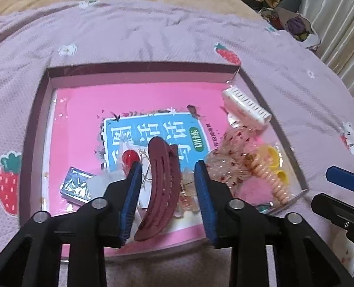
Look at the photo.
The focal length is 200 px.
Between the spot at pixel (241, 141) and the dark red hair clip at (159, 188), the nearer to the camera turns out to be the dark red hair clip at (159, 188).
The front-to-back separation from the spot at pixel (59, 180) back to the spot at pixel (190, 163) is 1.9 inches.
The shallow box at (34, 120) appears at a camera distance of 7.0 inches.
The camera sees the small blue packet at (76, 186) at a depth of 6.3 inches.
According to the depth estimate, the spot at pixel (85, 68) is 9.0 inches from the camera.
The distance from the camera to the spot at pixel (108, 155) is 8.2 inches.
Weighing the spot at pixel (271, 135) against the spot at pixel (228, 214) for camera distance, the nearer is the spot at pixel (228, 214).
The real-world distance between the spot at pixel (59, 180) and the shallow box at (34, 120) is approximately 2.9 inches.
